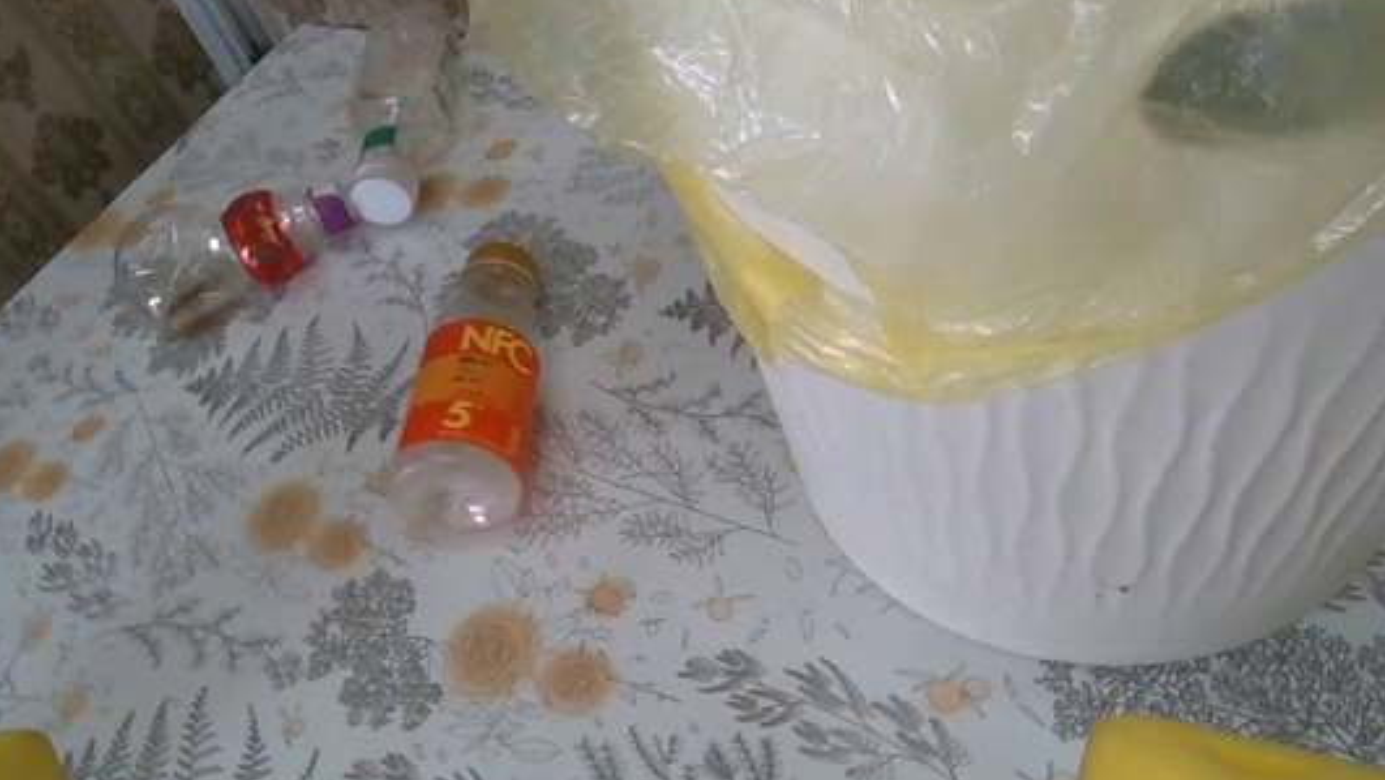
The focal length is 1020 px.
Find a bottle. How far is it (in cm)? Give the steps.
Pixel: (457, 478)
Edge pixels: (413, 387), (532, 397)
Size in pixels = √((532 - 413)² + (397 - 387)²) = 119 px
Real size ≈ 5.4 cm
Depth = focal length · real size / size in pixels = 1020 · 5.4 / 119 = 46.3 cm
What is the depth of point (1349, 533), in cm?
28.7
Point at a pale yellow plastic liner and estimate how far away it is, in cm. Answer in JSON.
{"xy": [997, 113], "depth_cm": 15.7}
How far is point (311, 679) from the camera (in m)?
0.448
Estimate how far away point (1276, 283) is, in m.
0.184
